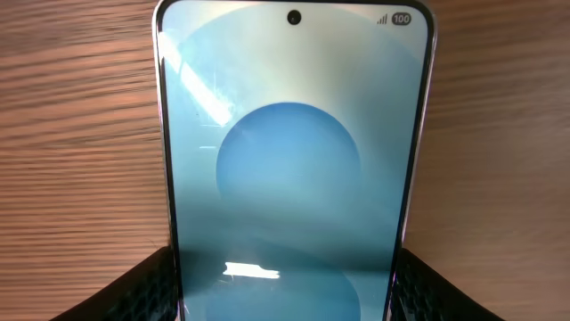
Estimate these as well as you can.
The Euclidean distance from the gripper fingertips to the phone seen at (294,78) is 0.059 m.
